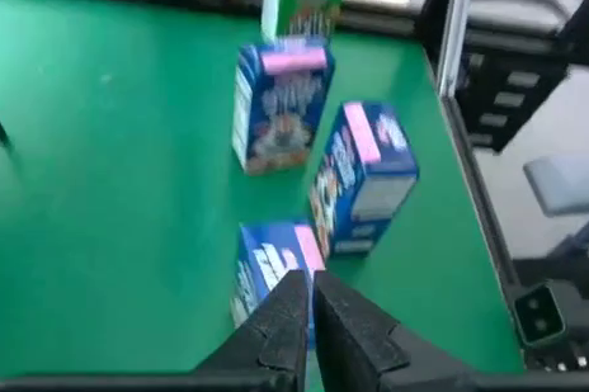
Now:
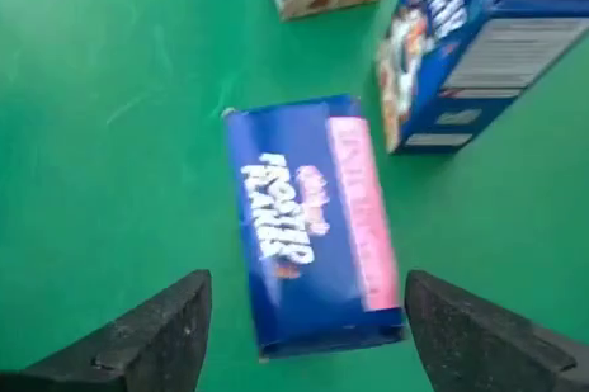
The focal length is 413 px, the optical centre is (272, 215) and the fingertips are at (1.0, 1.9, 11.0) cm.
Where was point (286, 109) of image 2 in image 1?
[269, 223]
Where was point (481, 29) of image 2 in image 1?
[364, 182]
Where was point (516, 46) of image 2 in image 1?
[384, 190]
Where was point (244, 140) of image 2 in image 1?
[249, 237]
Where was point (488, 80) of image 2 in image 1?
[374, 209]
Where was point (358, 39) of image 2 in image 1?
[297, 187]
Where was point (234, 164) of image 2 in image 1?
[247, 248]
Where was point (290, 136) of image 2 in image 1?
[273, 235]
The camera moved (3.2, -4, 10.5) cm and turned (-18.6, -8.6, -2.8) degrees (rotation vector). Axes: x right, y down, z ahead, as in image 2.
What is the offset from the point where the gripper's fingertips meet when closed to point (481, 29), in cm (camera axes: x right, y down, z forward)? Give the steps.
Same point in image 1: (364, 182)
Lens distortion: small, but there's too little parallax to triangulate reliably
Depth by eye ≈ 14.8 cm
Right of the camera ≈ 7.6 cm
Down from the camera ≈ -6.8 cm
Offset = (right, down, depth) − fingertips = (7.6, -6.8, 14.8) − (1.0, 1.9, 11.0) = (6.6, -8.7, 3.8) cm
Would closing now pinch that exact spot? no
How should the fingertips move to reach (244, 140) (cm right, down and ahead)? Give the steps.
Same point in image 1: (249, 237)
Lens distortion: small
Without the rotation = (249, 237) rotated by (18.6, 8.6, 2.8) degrees = (314, 100)
Shift in x = 314 − 244 = 70 px
Pixels from centre = 314 − 272 = 42 px
Depth = (focal length × move right − pixels from centre × move ahead) ÷ shift = (413 × 3.2 − 42 × 10.5) ÷ 70 = (1321.6 − 441) ÷ 70 = 880.6 ÷ 70 = 12.6 cm
Right of the camera = (x − centre x) × depth ÷ focal length = (244 − 272) × 12.6 ÷ 413 = -0.9 cm
Down from the camera = (y − centre y) × depth ÷ focal length = (140 − 215) × 12.6 ÷ 413 = -2.3 cm
Offset = (right, down, depth) − fingertips = (-0.9, -2.3, 12.6) − (1.0, 1.9, 11.0) = (-1.9, -4.2, 1.6) cm
Would closing now pinch that exact spot? no
